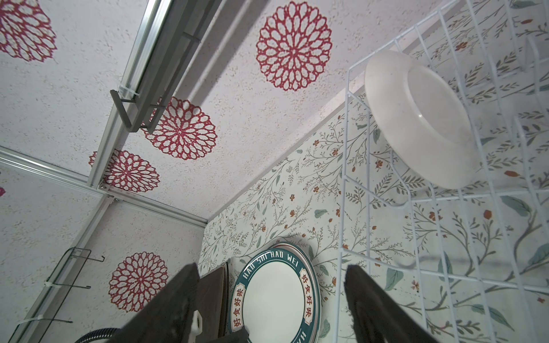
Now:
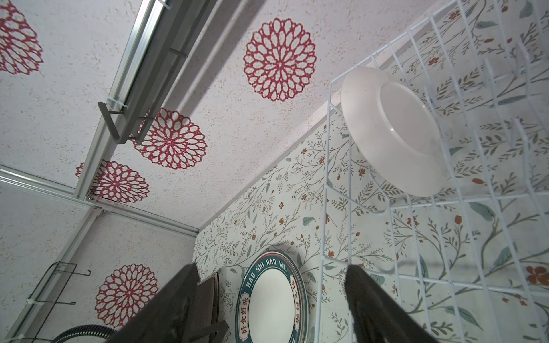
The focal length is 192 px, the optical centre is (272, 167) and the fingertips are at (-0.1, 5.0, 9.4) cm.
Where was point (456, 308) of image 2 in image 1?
[486, 306]
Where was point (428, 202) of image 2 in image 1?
[454, 195]
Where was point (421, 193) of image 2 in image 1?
[449, 184]
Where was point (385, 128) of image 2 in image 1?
[413, 114]
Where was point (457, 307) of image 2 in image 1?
[487, 305]
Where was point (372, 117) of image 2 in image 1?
[399, 102]
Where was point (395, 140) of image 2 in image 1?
[423, 127]
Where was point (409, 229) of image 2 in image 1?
[432, 224]
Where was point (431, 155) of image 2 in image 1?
[461, 144]
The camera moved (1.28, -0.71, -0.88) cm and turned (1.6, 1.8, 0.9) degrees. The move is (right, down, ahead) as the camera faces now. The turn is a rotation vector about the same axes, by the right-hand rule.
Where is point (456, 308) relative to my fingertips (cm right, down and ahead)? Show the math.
Same point in image 1: (486, 306)
Lens distortion: small
Without the rotation = (486, 306) rotated by (-1.6, -1.8, -0.9) degrees = (479, 306)
Shift in x = 479 − 456 = 23 px
Pixels from centre = 479 − 272 = 207 px
Depth = (focal length × move right − pixels from centre × move ahead) ÷ shift = (192 × 1.28 − 207 × (-0.88)) ÷ 23 = (245.76 − (-182.16)) ÷ 23 = 427.92 ÷ 23 = 18.6 cm
Right of the camera ≈ 17.9 cm
Down from the camera ≈ 12.8 cm
Offset = (right, down, depth) − fingertips = (17.9, 12.8, 18.6) − (-0.1, 5.0, 9.4) = (18.0, 7.8, 9.2) cm
Between the fingers? no
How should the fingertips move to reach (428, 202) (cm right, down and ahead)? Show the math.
Same point in image 1: (454, 195)
Lens distortion: small
Without the rotation = (454, 195) rotated by (-1.6, -1.8, -0.9) degrees = (444, 197)
Shift in x = 444 − 428 = 16 px
Pixels from centre = 444 − 272 = 172 px
Depth = (focal length × move right − pixels from centre × move ahead) ÷ shift = (192 × 1.28 − 172 × (-0.88)) ÷ 16 = (245.76 − (-151.36)) ÷ 16 = 397.12 ÷ 16 = 24.8 cm
Right of the camera ≈ 20.2 cm
Down from the camera ≈ 4.3 cm
Offset = (right, down, depth) − fingertips = (20.2, 4.3, 24.8) − (-0.1, 5.0, 9.4) = (20.3, -0.7, 15.4) cm
Between the fingers? no
